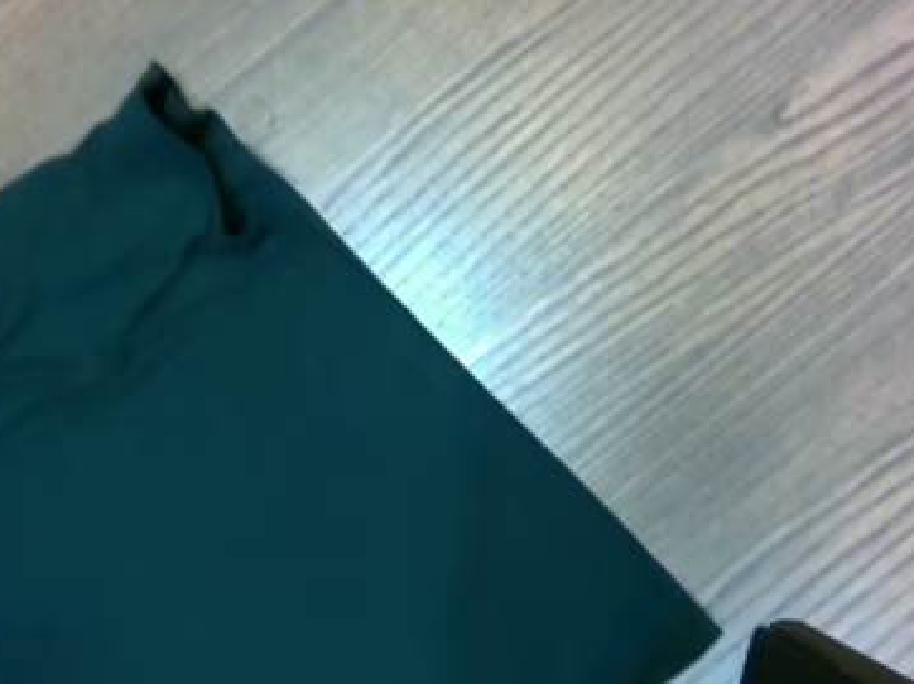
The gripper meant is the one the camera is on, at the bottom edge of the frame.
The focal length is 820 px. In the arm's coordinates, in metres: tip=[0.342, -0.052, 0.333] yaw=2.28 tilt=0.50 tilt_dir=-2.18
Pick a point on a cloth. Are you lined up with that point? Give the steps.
Cloth: at (127, 445)
Going straight down, the gripper lands at: (452, 463)
Offset right in the picture ~ -0.183 m
Offset up in the picture ~ 0.008 m
Picture right, in the arm's axes = (cos(yaw), sin(yaw)) = (cos(2.28), sin(2.28)) = (-0.651, 0.759)
Picture up, in the arm's axes = (-sin(yaw), cos(yaw)) = (-0.759, -0.651)
Move = offset right * picture right + offset up * picture up = -0.183 * (-0.651, 0.759) + 0.008 * (-0.759, -0.651) = (0.113, -0.144) m
Goal = tip + move = (0.342, -0.052) + (0.113, -0.144) = (0.455, -0.196) m
Distance to move = sqrt(0.113**2 + (-0.144)**2) = 0.183 m
Lined up (within 0.02 m)? 0.183 >= 0.02, so no
